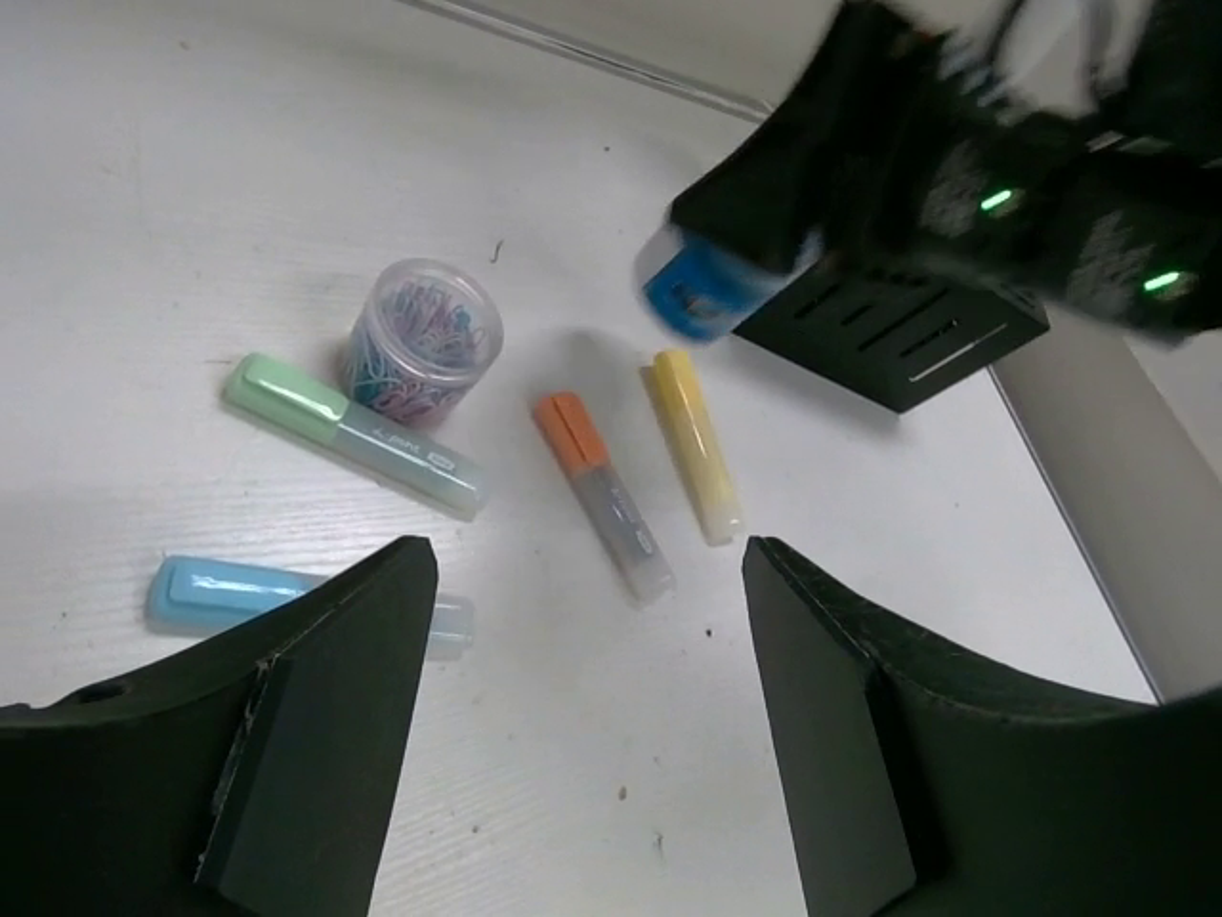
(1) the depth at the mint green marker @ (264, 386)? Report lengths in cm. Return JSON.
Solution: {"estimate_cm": 30.3}
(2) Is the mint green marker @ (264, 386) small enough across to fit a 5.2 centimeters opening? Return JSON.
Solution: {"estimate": true}
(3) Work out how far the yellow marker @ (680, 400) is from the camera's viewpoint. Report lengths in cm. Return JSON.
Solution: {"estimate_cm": 44.5}
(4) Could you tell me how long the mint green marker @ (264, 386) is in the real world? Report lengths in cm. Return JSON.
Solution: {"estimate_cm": 11.7}
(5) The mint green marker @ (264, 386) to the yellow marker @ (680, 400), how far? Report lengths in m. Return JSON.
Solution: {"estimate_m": 0.230}
